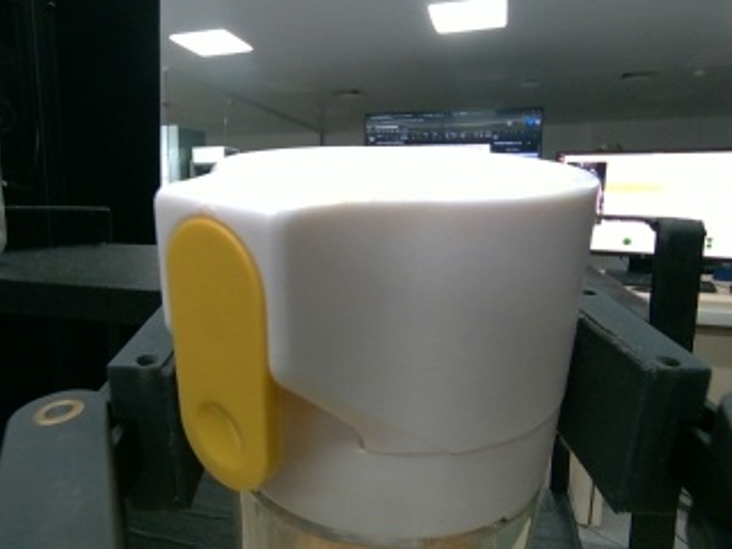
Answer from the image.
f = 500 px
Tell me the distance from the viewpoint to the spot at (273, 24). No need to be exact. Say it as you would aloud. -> three hundred seventy-eight centimetres
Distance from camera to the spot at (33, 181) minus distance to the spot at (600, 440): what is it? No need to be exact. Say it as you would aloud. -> one hundred seventeen centimetres
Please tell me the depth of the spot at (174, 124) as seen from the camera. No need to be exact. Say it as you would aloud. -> five hundred fourteen centimetres
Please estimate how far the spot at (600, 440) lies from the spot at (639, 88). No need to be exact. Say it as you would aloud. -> five hundred seventy-one centimetres
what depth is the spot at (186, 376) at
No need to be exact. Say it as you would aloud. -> seven centimetres
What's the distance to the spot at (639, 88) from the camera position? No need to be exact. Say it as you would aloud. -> four hundred eighty-six centimetres
